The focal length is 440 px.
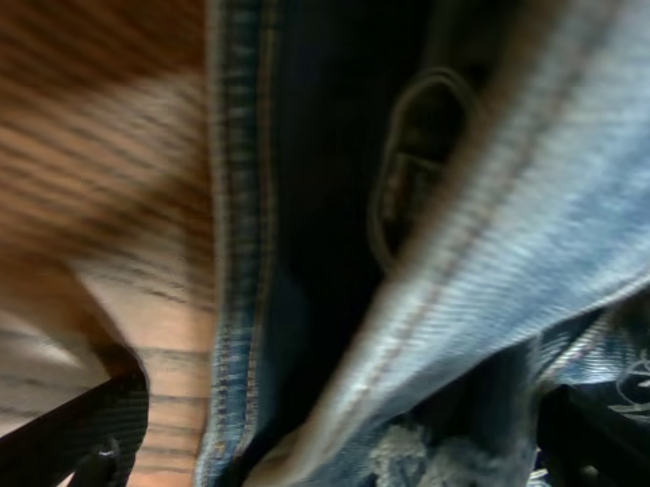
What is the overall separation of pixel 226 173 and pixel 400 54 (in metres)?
0.04

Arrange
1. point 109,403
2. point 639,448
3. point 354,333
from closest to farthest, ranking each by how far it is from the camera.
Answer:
point 639,448 < point 109,403 < point 354,333

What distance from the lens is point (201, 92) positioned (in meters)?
0.07

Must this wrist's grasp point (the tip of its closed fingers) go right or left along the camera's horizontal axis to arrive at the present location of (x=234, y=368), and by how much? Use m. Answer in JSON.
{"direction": "left", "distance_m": 0.024}

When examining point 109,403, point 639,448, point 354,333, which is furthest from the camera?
point 354,333

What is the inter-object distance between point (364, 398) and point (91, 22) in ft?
0.28

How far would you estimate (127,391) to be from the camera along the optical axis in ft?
0.30

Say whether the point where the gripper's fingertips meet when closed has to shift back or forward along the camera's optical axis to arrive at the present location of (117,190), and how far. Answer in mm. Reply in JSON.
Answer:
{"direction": "back", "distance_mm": 18}

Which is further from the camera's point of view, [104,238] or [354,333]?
[354,333]

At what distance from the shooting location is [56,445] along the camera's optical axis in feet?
0.23

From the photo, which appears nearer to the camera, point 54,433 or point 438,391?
point 54,433

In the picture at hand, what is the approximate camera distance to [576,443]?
0.08 m

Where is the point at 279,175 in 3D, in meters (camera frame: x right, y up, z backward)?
(-0.009, 0.013, -0.085)

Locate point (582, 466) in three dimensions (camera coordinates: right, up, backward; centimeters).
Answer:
(4.8, -4.1, -7.9)

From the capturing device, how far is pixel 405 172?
87mm

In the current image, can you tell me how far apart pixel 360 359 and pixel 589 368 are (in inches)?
2.96

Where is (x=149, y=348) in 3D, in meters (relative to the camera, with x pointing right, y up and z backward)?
(-0.037, -0.022, -0.094)

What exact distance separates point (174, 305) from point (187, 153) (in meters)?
0.03

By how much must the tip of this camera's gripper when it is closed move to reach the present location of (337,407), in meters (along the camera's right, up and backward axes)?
(0.000, -0.003, -0.003)

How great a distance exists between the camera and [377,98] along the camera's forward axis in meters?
0.08

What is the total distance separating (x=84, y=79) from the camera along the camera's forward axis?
0.07 metres

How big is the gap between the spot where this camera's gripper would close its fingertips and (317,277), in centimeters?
2.7

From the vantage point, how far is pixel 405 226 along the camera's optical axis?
0.09 m

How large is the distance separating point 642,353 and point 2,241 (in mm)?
156

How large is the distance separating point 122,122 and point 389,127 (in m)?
0.05

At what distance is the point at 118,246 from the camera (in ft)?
0.27
